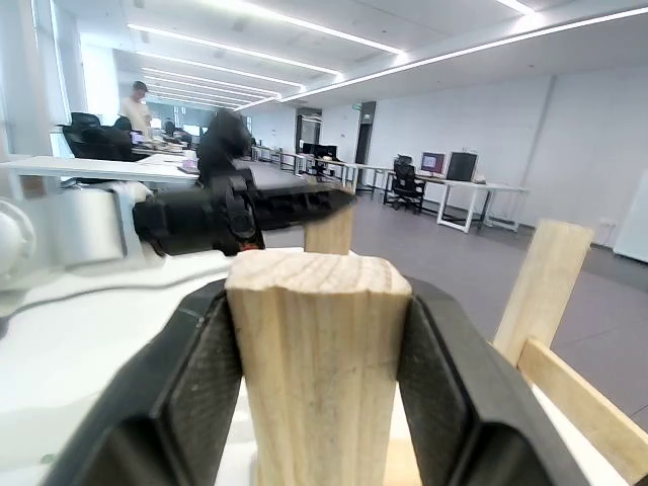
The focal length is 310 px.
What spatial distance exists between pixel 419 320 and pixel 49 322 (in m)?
0.534

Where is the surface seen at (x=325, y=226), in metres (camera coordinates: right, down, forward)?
(0.002, -0.025, 0.226)

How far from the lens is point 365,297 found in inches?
2.91

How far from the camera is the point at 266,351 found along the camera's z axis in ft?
0.257

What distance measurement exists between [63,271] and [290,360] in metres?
0.195

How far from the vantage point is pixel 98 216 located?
0.192 m

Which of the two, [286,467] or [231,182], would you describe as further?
[231,182]

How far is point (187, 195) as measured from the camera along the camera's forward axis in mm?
207

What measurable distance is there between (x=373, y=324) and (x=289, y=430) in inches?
1.67

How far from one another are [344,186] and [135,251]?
0.488 ft

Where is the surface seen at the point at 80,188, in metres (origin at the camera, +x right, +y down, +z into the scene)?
(-0.153, -0.046, 0.195)

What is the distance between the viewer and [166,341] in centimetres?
6.1

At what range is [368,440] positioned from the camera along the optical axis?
92mm

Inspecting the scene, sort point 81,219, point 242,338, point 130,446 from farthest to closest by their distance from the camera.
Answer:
point 81,219
point 242,338
point 130,446

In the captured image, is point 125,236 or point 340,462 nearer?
point 340,462

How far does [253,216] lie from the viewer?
208 millimetres

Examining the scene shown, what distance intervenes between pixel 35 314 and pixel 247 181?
43.8cm

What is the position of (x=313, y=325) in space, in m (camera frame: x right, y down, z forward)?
(-0.002, 0.016, 0.075)

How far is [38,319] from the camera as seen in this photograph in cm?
42.2

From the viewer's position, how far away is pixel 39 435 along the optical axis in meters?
0.267

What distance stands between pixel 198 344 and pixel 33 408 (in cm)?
36.6

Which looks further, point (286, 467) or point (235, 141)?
point (235, 141)

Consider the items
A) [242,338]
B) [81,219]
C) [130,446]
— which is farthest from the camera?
[81,219]
